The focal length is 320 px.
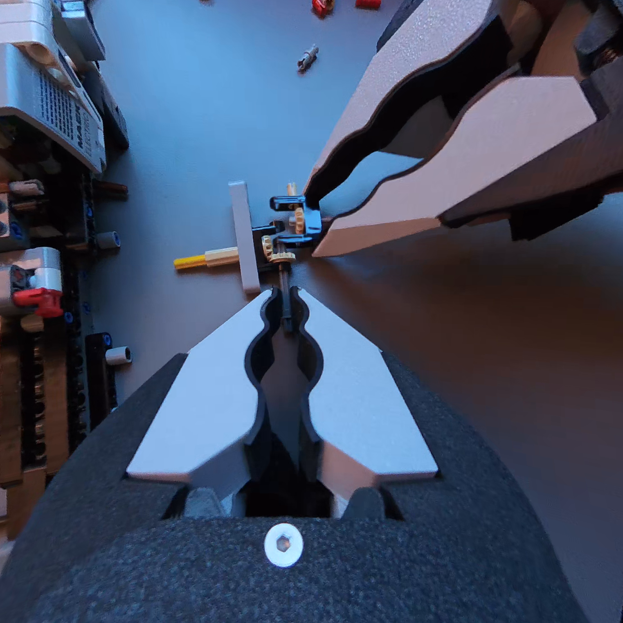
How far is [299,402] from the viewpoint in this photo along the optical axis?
5.63 inches

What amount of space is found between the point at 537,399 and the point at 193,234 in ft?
0.61

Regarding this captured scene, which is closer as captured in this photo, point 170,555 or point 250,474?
point 170,555

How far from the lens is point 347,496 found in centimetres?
7.0

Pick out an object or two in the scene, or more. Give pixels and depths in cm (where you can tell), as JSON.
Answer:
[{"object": "grey beam", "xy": [244, 234], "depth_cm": 14.8}, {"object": "dark axle", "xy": [285, 308]}, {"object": "part-built truck model", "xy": [15, 153], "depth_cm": 10.6}, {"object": "yellow axle", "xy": [189, 262], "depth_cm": 14.7}]

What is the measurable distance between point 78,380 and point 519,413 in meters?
0.20

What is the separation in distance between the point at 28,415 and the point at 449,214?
0.17 m

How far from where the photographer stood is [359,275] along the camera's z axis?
16.3 cm

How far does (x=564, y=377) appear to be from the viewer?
164 millimetres

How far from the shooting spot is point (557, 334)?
0.17m

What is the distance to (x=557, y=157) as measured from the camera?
0.290 ft

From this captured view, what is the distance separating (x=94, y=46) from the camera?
0.402ft

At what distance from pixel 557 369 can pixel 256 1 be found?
0.27 m

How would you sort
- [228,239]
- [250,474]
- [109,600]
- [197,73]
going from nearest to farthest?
[109,600]
[250,474]
[228,239]
[197,73]

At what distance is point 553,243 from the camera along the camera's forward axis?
0.606 ft

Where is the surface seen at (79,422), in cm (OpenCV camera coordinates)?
(-9.5, 4.6, 11.9)

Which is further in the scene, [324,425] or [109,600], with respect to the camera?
[324,425]

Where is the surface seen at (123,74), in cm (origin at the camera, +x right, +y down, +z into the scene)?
(-10.6, -13.1, 17.5)
